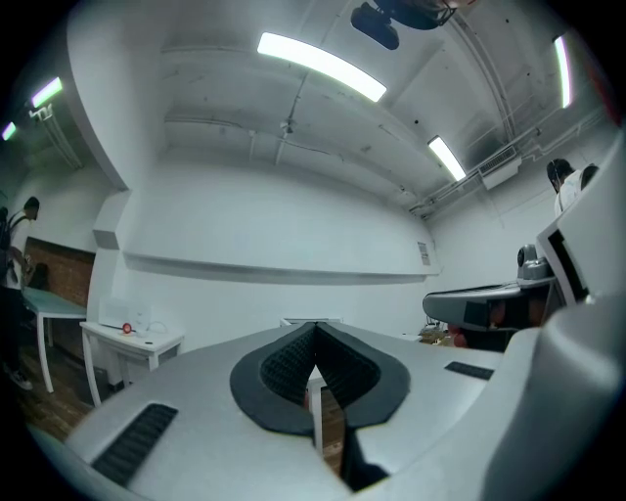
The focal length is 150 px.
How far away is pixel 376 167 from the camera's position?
7.627 ft

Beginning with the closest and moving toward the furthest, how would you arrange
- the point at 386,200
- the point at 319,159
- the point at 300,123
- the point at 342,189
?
the point at 300,123
the point at 319,159
the point at 342,189
the point at 386,200

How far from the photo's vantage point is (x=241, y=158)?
1.785m

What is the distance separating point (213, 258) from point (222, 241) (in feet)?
0.660

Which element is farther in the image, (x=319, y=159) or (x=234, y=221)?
(x=319, y=159)

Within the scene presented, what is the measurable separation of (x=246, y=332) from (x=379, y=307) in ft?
6.038

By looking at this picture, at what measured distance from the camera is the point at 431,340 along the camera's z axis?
6.371ft

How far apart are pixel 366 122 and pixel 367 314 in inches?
108.04

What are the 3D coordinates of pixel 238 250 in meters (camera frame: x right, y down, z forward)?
(-0.778, 0.019, 1.395)

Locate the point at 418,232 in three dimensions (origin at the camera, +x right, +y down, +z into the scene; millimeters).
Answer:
(2482, -404, 3137)

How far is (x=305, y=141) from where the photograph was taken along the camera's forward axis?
175.8cm

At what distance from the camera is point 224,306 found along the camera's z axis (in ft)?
4.254

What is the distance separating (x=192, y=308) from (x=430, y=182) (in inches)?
178.10

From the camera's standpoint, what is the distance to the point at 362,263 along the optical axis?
2.025 meters

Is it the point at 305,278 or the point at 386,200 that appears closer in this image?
the point at 305,278

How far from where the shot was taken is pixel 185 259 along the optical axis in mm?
1144

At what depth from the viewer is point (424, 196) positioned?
2.968 m

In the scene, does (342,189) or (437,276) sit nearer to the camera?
(342,189)

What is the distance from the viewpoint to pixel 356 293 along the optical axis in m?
1.994

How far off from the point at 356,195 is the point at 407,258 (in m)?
1.544

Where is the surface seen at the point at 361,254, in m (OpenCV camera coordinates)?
(0.666, 0.084, 2.071)

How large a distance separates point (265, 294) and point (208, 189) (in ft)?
4.574

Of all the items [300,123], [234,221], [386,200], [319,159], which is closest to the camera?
[234,221]
